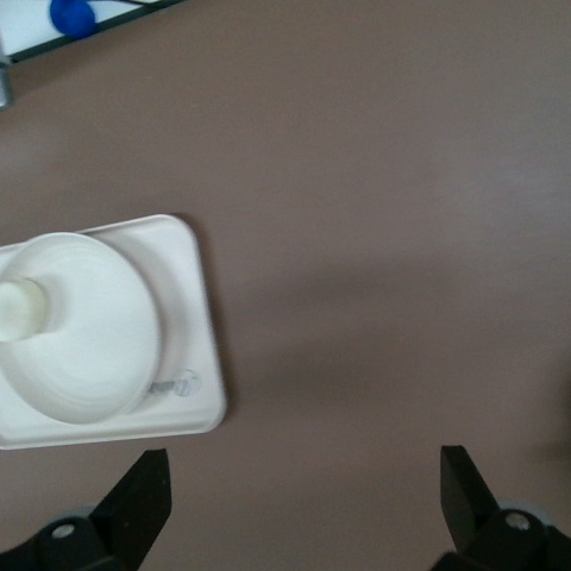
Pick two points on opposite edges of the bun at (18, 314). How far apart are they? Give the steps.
Actual size ≈ 6.3 cm
Endpoints: (16, 340), (21, 279)
Size in the image = √((21 - 16)² + (340 - 279)²) = 61 px
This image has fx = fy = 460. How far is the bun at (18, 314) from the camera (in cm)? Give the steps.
Distance from the camera = focal length × actual size / size in the image = 460 × 6.3 / 61 = 47.5 cm
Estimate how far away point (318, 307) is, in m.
0.43
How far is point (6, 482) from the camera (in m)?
0.52
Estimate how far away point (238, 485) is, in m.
0.46
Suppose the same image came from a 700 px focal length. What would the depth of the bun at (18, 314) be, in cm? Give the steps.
Distance from the camera = focal length × actual size / size in the image = 700 × 6.3 / 61 = 72.3 cm
